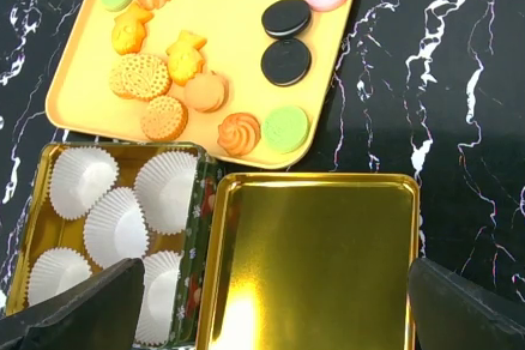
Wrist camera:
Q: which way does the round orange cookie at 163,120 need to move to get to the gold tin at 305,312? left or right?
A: right
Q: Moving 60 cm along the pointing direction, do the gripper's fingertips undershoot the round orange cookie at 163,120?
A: no
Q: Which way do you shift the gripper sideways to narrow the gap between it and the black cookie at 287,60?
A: right
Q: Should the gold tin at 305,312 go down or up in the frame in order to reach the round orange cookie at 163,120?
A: up
